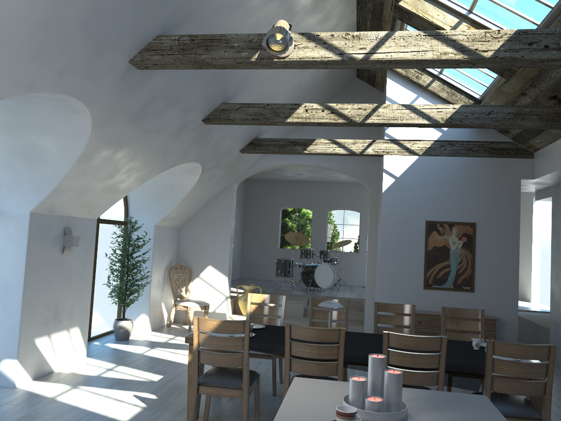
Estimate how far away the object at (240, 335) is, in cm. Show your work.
Opposite edges: (227, 334), (255, 334)
True size ≈ 25.8 cm
Size in pixels = 255 - 227 = 28 px
Focal length ≈ 490 px
Depth = focal length * true size / size in pixels = 490 * 25.8 / 28 = 451.5 cm
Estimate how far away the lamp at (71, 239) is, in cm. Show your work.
Opposite edges: (68, 227), (66, 255)
True size ≈ 33.3 cm
Size in pixels = sqrt((68 - 66)^2 + (255 - 227)^2) = 28 px
Depth = focal length * true size / size in pixels = 490 * 33.3 / 28 = 582.7 cm
